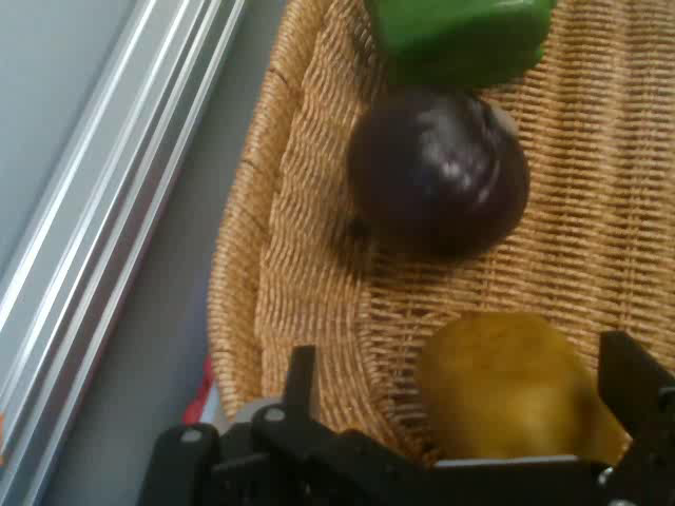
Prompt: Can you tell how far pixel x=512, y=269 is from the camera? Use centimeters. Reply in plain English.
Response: 26.9 centimeters.

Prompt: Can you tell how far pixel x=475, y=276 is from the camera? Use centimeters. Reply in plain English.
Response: 27.1 centimeters, roughly.

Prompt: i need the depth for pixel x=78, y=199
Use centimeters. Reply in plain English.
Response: Around 36.1 centimeters.

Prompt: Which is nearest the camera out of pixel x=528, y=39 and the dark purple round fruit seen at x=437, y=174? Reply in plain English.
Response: The dark purple round fruit seen at x=437, y=174, I think.

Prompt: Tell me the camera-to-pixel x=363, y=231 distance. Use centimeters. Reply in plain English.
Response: It's roughly 28.7 centimeters from the lens.

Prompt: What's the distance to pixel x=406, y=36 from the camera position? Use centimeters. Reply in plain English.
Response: Its depth is about 28.0 centimeters.

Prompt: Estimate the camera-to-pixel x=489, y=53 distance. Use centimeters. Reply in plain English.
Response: The camera is 28.1 centimeters from pixel x=489, y=53.

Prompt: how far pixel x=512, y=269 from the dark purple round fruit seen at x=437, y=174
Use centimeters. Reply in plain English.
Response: approx 6.2 centimeters

